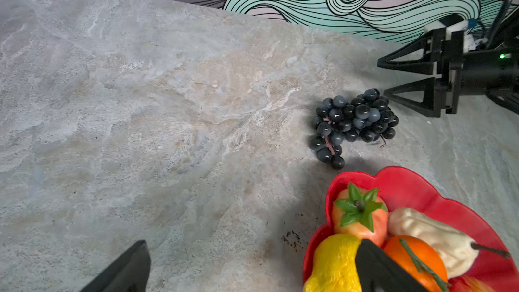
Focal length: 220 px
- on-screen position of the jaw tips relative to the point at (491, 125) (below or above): Below
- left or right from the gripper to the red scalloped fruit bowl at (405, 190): Right
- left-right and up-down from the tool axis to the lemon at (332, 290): Right by 5.7 cm, down by 8.6 cm
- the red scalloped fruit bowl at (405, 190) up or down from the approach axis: Down
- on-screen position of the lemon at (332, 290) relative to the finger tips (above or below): Below
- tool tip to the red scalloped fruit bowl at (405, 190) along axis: 14.1 cm
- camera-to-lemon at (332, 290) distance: 15.8 cm
